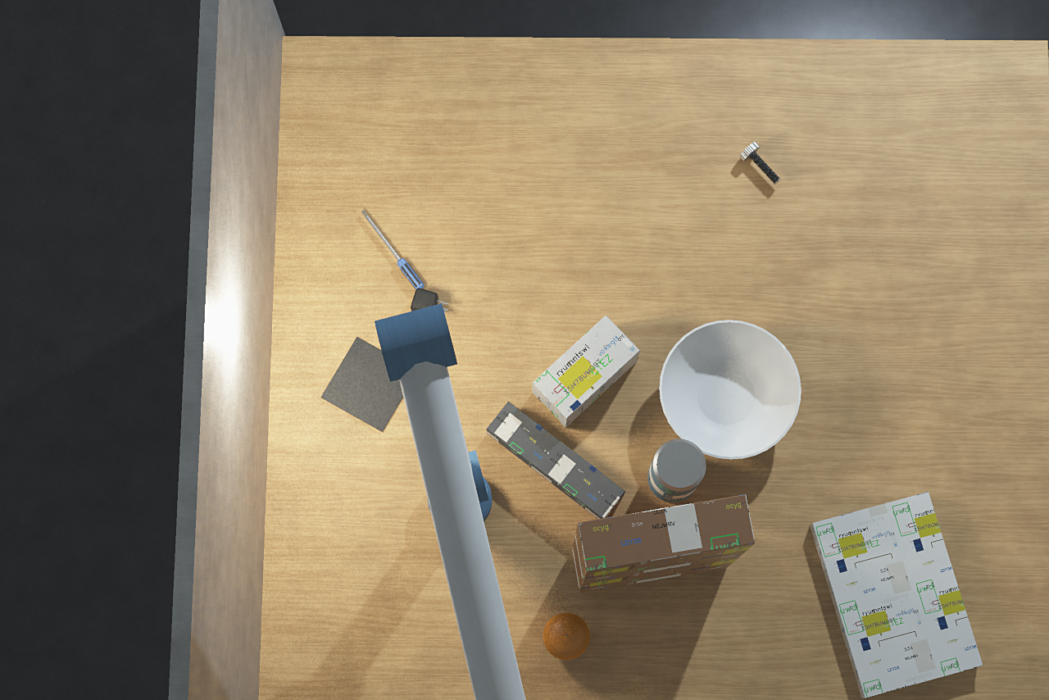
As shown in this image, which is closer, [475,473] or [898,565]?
[475,473]

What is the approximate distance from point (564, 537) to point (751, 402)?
303 millimetres

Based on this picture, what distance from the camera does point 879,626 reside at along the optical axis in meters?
2.370

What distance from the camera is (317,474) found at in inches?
95.81

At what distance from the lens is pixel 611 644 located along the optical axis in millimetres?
2387

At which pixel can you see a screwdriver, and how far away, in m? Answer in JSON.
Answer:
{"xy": [401, 261], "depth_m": 2.478}

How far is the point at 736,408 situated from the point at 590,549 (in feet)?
1.401

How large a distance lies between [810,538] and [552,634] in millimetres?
361

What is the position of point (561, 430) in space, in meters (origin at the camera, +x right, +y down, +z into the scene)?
(0.049, 0.106, 2.444)

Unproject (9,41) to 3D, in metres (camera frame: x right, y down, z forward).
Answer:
(-0.975, -0.584, 3.524)

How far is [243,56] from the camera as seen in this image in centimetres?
221.9

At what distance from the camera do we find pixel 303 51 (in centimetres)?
255.3

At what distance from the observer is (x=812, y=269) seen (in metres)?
2.487

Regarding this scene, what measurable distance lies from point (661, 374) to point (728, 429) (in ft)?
0.397

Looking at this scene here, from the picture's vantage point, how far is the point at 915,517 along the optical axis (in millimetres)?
2398

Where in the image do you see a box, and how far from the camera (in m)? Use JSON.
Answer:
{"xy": [585, 371], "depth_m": 2.386}

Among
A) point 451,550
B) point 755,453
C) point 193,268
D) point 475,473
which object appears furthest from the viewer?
point 755,453

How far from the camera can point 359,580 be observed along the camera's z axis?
240.5 centimetres
